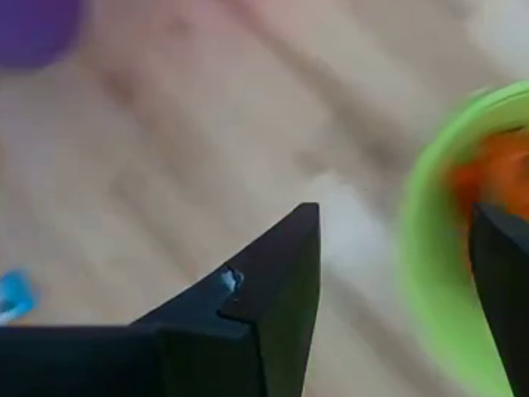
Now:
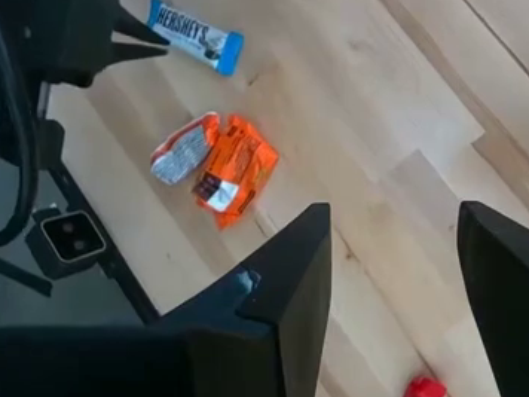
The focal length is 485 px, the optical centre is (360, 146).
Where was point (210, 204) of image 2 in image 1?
out of view
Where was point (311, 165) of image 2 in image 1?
hidden
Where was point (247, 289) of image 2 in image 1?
on the gripper
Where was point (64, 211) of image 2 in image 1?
out of view
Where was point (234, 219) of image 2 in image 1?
out of view
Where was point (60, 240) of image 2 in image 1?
out of view
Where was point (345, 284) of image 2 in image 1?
out of view
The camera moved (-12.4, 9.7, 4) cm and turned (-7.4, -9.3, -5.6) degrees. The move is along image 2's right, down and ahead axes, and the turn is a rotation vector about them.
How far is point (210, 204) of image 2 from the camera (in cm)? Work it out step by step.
In image 1: out of view, so can't triangulate
Depth by eye ≈ 38.4 cm
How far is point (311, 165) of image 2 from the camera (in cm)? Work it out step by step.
In image 1: hidden, so can't triangulate
Depth by eye ≈ 37.1 cm
